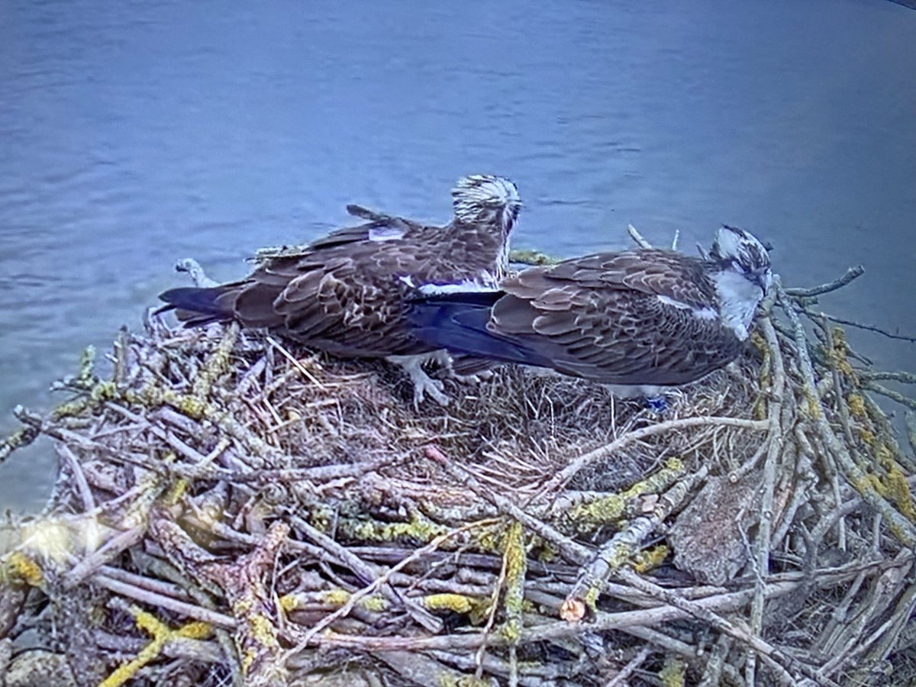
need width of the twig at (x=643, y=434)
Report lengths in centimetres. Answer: 1.4 centimetres
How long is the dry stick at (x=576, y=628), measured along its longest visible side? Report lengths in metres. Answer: 0.591 metres
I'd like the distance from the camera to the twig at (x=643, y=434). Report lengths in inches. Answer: 70.4 inches
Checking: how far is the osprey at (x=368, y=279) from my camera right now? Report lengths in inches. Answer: 76.6 inches
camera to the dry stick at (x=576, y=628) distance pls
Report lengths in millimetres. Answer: 1544 millimetres
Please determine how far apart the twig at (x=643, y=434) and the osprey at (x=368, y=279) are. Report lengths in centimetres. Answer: 44.3 centimetres
